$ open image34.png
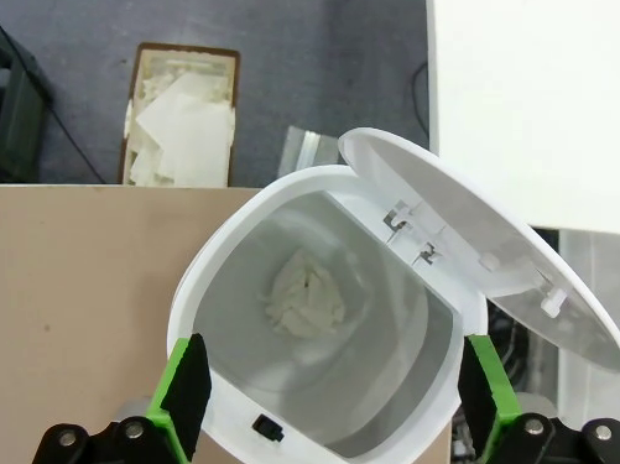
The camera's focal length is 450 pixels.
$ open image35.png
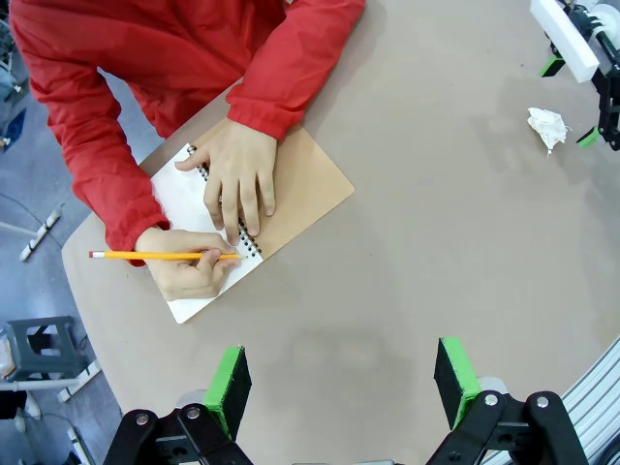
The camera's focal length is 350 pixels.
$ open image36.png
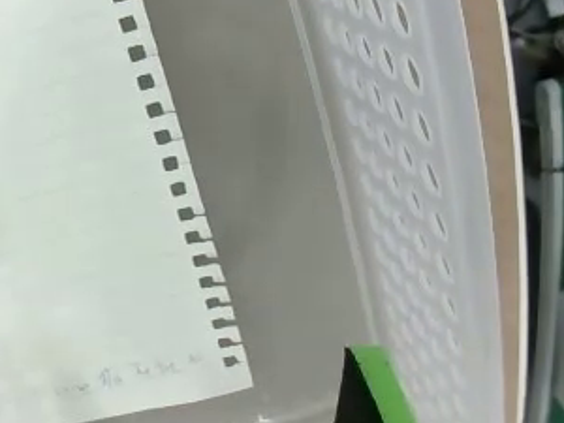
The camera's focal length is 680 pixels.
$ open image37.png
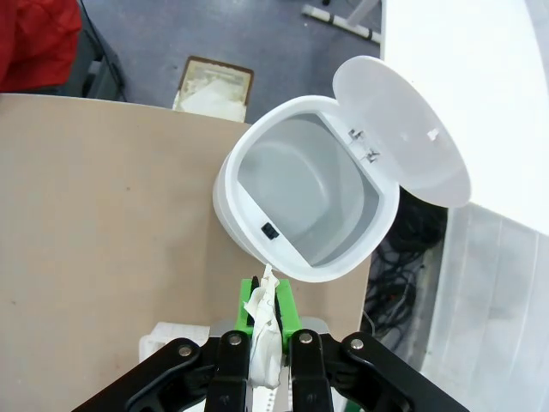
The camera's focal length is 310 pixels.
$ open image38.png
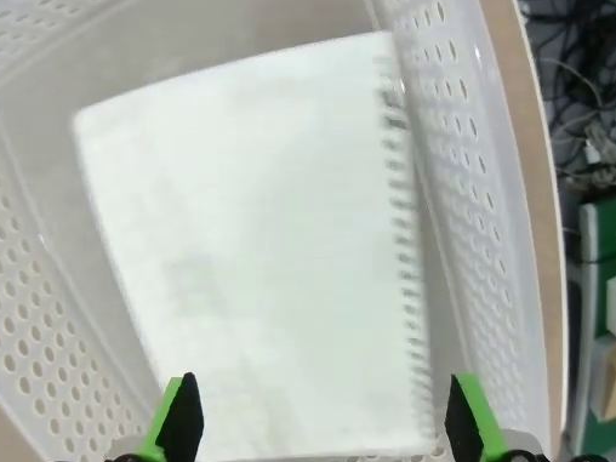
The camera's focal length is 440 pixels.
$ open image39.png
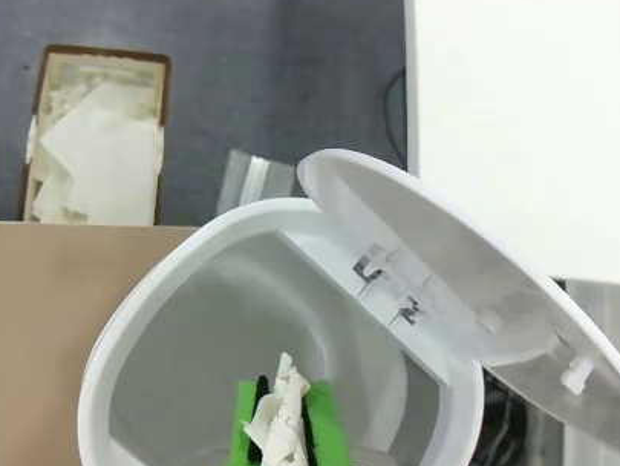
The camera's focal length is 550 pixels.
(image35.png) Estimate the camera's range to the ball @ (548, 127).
The ball @ (548, 127) sits about 34.9 centimeters away.
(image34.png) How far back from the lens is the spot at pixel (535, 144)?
Close to 39.5 centimeters.
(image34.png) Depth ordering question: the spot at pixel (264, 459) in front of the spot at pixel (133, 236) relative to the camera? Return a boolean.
true
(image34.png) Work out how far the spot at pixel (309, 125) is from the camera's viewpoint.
Roughly 125.0 centimeters from the viewpoint.
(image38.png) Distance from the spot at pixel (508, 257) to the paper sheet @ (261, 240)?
Looks like 10.9 centimeters.
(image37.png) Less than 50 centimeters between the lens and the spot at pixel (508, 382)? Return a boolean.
false
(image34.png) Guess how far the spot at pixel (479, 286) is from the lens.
18.3 centimeters, roughly.
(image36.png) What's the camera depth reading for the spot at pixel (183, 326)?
22.3 centimeters or so.
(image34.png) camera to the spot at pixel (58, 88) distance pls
Roughly 107.9 centimeters from the viewpoint.
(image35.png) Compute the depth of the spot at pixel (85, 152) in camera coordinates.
It's 41.3 centimeters away.
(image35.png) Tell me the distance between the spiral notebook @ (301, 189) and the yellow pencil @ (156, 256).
I'd say 18.9 centimeters.
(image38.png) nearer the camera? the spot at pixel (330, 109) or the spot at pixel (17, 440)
The spot at pixel (330, 109) is nearer the lens.
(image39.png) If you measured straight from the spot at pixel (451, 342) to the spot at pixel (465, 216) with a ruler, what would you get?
I'd say 12.0 centimeters.
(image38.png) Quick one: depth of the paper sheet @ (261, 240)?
19.9 centimeters from the camera.
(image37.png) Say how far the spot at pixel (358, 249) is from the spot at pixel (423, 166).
Estimated: 8.6 centimeters.
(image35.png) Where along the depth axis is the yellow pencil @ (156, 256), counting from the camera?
37.6 centimeters from the camera.
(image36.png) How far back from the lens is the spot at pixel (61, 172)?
Close to 19.0 centimeters.
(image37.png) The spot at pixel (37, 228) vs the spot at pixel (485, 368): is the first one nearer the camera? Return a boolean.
true
